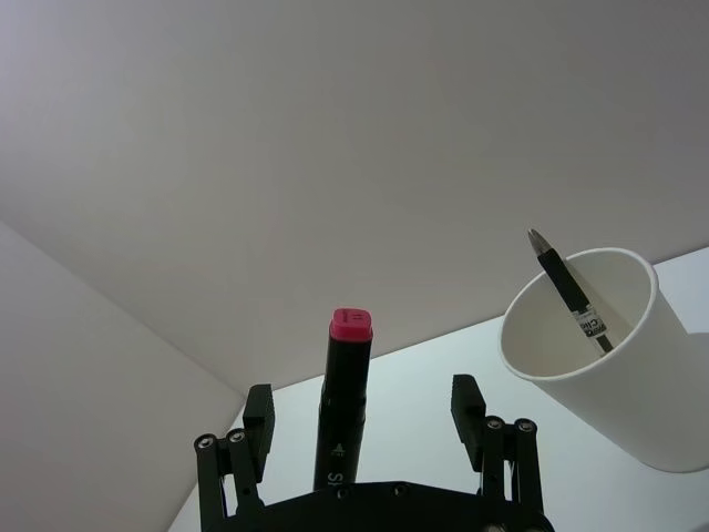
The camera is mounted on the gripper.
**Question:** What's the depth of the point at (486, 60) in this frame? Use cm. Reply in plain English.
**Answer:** In camera coordinates, the point at (486, 60) has a depth of 29.8 centimeters.

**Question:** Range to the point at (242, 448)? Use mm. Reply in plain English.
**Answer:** The point at (242, 448) is at a depth of 141 millimeters.

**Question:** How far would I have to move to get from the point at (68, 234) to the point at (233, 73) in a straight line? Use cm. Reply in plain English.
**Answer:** Between the point at (68, 234) and the point at (233, 73), the distance is 49.7 centimeters.

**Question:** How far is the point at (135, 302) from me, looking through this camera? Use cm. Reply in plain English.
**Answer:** In camera coordinates, the point at (135, 302) has a depth of 80.3 centimeters.

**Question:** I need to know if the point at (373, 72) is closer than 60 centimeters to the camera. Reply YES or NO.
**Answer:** YES.

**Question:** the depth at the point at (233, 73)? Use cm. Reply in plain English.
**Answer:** Measured from the camera, the point at (233, 73) is 37.8 centimeters away.

